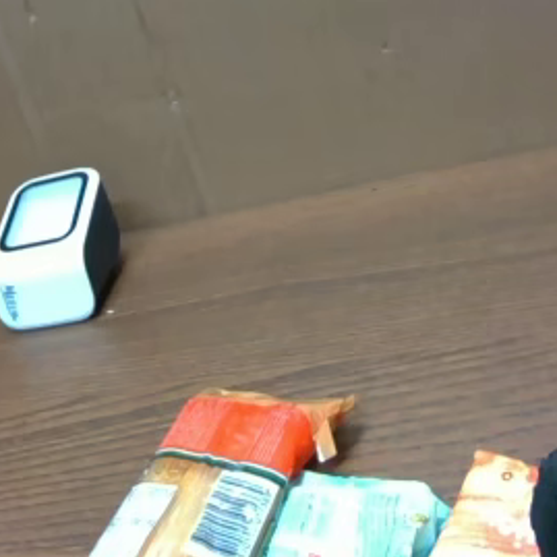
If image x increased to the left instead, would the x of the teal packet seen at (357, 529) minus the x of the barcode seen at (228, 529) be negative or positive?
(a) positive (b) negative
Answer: (b) negative
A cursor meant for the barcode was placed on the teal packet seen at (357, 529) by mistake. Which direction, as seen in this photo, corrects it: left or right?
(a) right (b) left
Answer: (b) left
